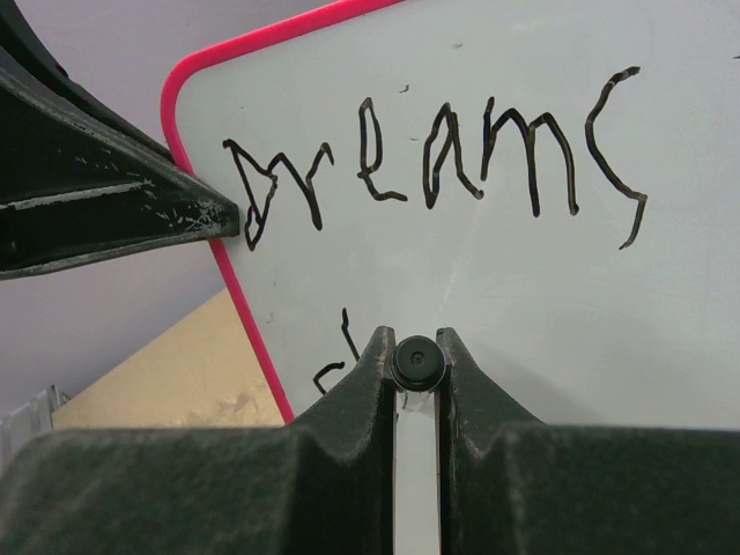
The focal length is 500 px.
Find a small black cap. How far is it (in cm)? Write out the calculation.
Position in the image: (419, 359)
Endpoints: (418, 335), (418, 391)
Apparent size = 391 - 335 = 56 px
Actual size ≈ 1.3 cm
Depth = focal length * actual size / apparent size = 500 * 1.3 / 56 = 11.6 cm
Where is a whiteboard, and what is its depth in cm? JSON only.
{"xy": [725, 324], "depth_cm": 17.5}
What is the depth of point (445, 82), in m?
0.166
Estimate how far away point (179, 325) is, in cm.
57.3
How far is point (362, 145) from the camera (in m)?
0.181
